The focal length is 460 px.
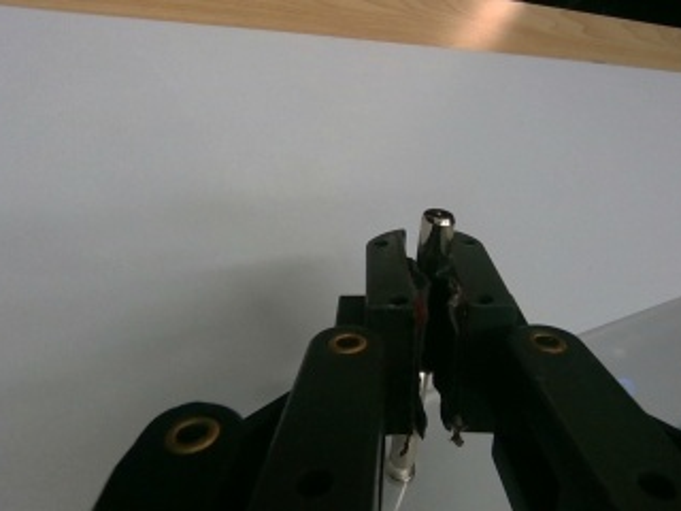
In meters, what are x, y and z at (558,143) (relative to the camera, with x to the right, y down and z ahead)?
(0.108, -0.055, 0.220)

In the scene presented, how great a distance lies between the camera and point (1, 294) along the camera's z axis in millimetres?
114

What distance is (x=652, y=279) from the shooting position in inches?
7.55

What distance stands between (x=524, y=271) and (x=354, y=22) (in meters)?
0.168

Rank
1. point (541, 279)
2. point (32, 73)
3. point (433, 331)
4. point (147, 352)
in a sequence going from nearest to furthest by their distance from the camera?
point (433, 331) → point (147, 352) → point (32, 73) → point (541, 279)

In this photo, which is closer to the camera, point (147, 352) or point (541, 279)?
point (147, 352)

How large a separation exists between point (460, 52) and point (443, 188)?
98 millimetres

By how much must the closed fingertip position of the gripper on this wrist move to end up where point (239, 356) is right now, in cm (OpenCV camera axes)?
(-4.5, 1.9, 1.0)

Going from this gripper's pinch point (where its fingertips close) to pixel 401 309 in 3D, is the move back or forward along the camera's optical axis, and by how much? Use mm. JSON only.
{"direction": "back", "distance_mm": 34}

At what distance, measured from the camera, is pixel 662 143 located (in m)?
0.257

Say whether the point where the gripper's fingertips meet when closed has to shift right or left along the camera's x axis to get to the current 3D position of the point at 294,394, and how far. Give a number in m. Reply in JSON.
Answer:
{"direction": "left", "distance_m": 0.025}

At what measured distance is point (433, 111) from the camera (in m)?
0.201

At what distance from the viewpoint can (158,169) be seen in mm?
144

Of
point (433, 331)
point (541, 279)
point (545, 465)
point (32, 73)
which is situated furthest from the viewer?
point (541, 279)

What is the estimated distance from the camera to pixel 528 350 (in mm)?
68

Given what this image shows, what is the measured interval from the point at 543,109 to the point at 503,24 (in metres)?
0.113

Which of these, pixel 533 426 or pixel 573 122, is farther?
pixel 573 122

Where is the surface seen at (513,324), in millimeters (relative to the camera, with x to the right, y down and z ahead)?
(29, 12, 76)

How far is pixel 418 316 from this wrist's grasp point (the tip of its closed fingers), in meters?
0.031

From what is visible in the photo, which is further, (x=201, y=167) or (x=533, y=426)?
(x=201, y=167)

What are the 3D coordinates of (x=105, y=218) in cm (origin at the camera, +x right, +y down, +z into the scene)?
(-6.4, -1.0, 13.1)

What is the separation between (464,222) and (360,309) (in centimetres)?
9.8

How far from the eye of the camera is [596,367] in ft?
0.208

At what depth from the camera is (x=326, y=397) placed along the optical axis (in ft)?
0.202

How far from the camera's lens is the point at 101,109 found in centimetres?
14.8

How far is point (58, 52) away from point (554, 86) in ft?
0.758

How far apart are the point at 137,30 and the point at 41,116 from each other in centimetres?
5.1
